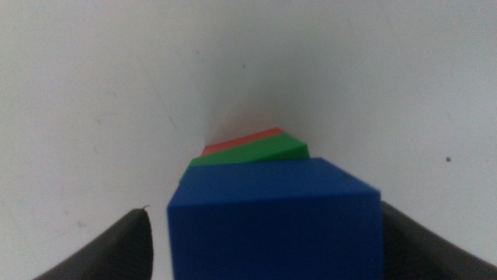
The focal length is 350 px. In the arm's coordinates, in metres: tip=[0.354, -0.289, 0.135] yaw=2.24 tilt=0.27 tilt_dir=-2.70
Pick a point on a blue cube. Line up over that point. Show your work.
Blue cube: at (275, 220)
Where the gripper would land: (263, 226)
Offset right in the image ≈ 0.002 m
Offset up in the image ≈ 0.006 m
Image right, in the arm's axes = (cos(yaw), sin(yaw)) = (cos(2.24), sin(2.24)) = (-0.620, 0.784)
Image up, in the arm's axes = (-sin(yaw), cos(yaw)) = (-0.784, -0.620)
Move = offset right × image right + offset up × image up = 0.002 × (-0.620, 0.784) + 0.006 × (-0.784, -0.620) = (-0.006, -0.002) m
New position = tip + move = (0.354, -0.289) + (-0.006, -0.002) = (0.348, -0.291) m
Distance to move = √((-0.006)² + (-0.002)²) = 0.006 m
Lined up already (within 0.02 m)? 0.006 < 0.02, so yes
